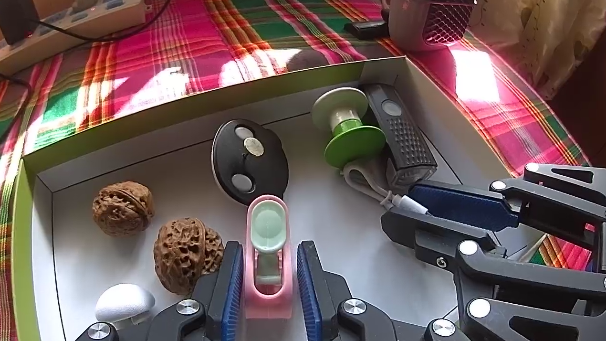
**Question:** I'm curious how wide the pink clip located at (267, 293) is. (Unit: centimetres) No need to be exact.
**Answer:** 2 centimeters

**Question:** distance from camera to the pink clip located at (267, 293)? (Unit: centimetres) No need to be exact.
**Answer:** 10 centimeters

